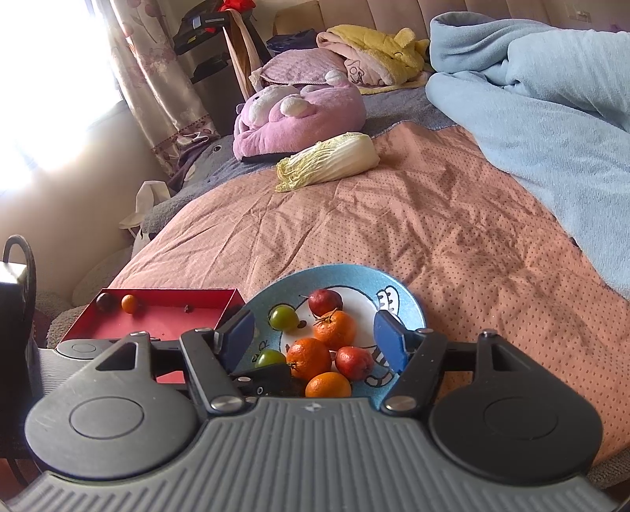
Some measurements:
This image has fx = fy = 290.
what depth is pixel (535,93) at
about 33.4 cm

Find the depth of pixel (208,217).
about 59.0 cm

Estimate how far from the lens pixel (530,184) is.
about 29.3 cm

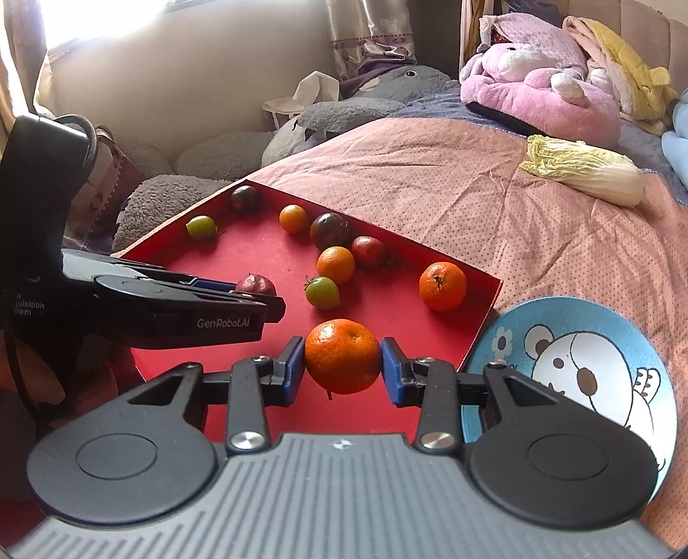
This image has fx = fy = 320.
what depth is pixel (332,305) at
about 26.9 cm

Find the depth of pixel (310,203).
about 34.9 cm

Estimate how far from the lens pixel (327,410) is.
about 21.0 cm

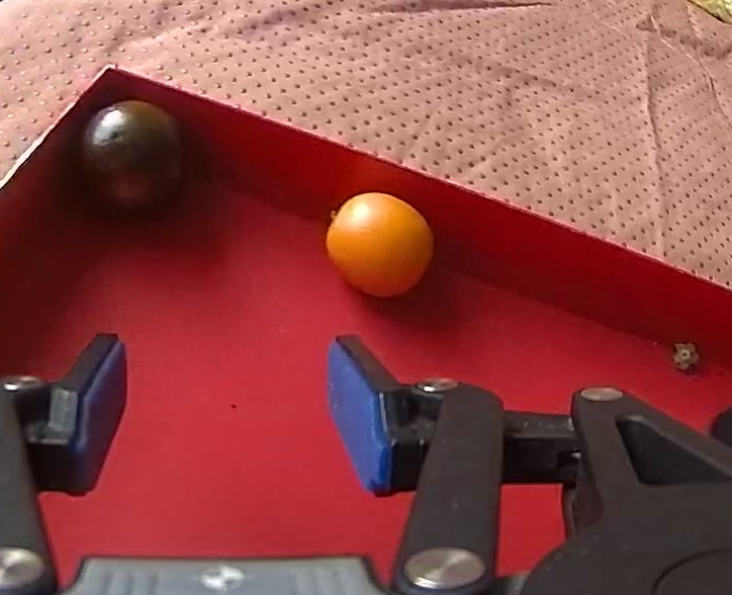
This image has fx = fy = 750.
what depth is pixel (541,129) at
about 32.6 cm

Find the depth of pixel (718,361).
about 26.8 cm

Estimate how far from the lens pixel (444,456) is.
about 9.0 cm

